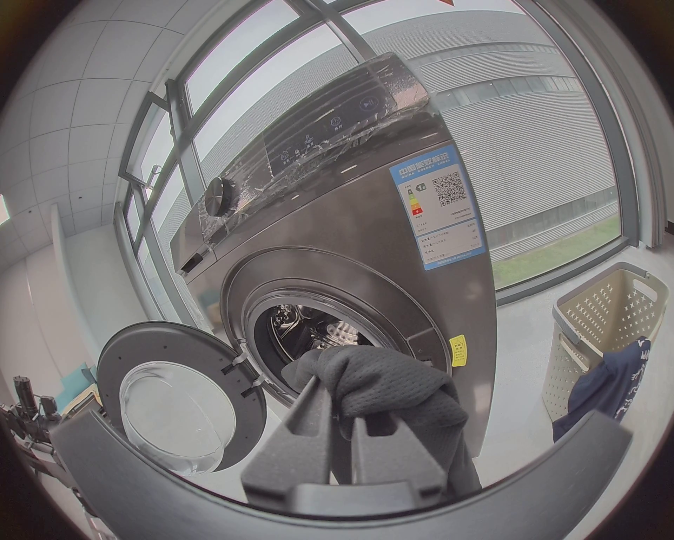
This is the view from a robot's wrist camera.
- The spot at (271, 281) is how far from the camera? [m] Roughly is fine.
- about 0.27 m
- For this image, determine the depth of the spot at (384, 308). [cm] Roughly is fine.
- about 22 cm
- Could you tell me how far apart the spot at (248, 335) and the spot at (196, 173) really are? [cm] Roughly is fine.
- about 163 cm
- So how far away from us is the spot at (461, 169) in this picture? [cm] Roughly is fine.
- about 14 cm
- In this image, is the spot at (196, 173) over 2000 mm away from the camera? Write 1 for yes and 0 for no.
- 0
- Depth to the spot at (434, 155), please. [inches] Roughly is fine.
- about 6 in
